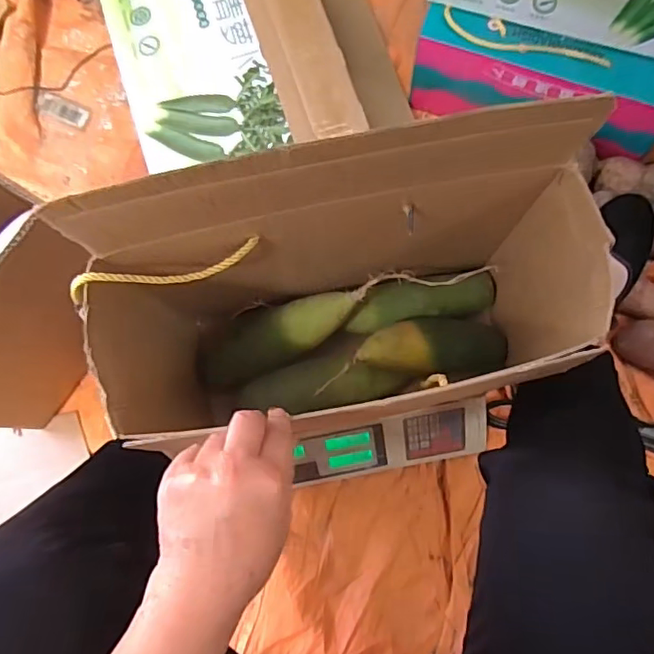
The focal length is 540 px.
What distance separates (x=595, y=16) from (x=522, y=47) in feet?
0.276

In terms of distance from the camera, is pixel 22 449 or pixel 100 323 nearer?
pixel 100 323

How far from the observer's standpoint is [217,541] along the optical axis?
0.285 metres

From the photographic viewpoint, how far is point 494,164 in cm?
39.2

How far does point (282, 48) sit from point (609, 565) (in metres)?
0.660

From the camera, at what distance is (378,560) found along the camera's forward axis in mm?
679

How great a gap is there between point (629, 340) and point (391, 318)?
0.335 meters

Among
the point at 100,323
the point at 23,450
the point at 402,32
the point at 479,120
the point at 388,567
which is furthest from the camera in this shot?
the point at 402,32

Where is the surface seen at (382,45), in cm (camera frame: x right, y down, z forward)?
(8.3, -41.3, 84.1)

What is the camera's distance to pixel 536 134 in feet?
1.136

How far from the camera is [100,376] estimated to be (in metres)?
0.387

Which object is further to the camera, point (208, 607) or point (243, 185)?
point (243, 185)

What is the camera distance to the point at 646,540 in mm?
341

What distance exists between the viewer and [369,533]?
69.5cm

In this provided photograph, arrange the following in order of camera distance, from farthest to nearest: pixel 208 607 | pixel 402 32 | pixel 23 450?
1. pixel 402 32
2. pixel 23 450
3. pixel 208 607

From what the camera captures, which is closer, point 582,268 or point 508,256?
point 582,268

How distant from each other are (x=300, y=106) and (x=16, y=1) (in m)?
0.536

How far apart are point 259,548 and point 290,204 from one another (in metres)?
0.237

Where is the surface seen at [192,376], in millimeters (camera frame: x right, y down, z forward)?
(-149, 58, 611)

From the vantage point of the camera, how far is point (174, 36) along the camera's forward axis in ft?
2.390

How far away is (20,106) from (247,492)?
834 mm

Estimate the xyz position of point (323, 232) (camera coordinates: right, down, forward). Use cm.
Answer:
(-0.2, -7.8, 46.9)

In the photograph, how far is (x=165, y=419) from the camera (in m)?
0.491
